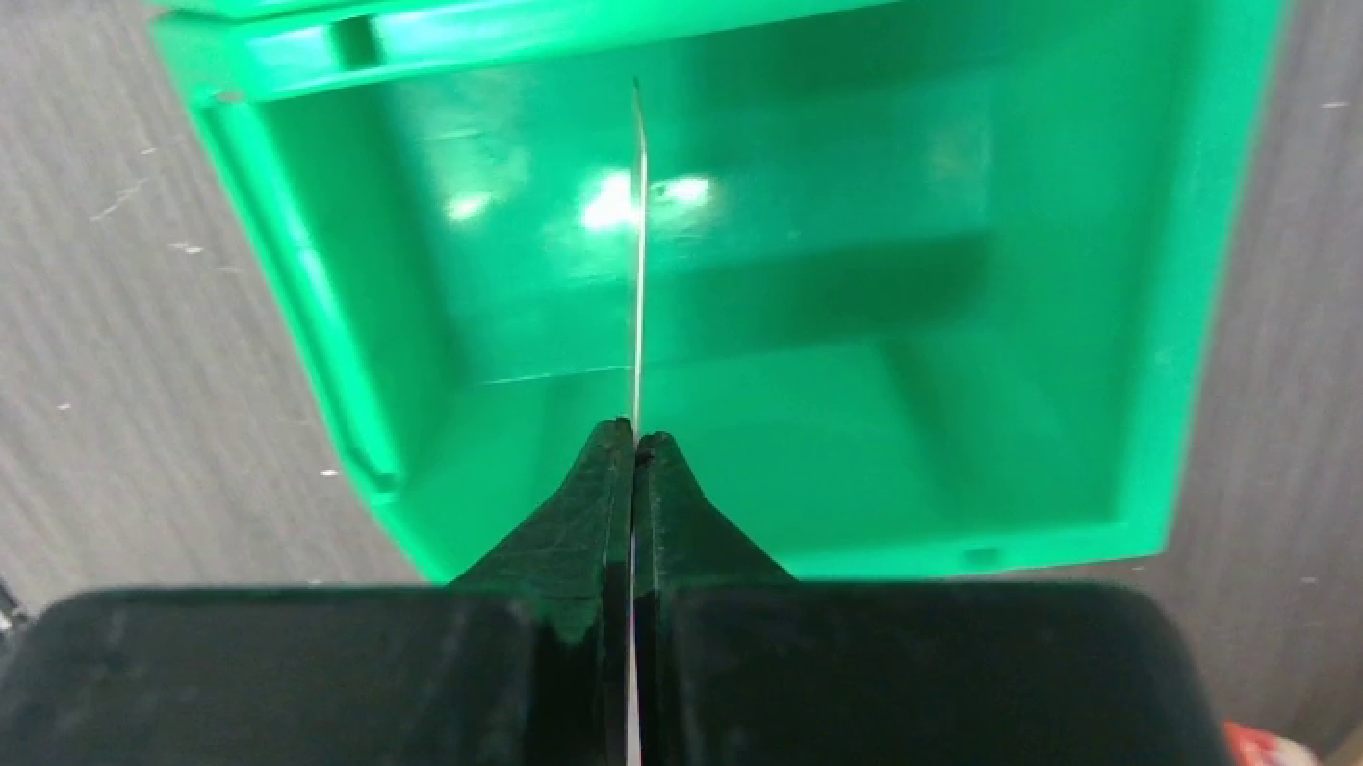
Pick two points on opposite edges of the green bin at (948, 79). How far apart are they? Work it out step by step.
Physical span ≈ 17.5 cm
Edges: (295, 337), (1234, 199)
Span in the image = √((1234 - 295)² + (337 - 199)²) = 949 px
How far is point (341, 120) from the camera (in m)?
0.179
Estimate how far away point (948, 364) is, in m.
0.210
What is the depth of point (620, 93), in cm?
19.2
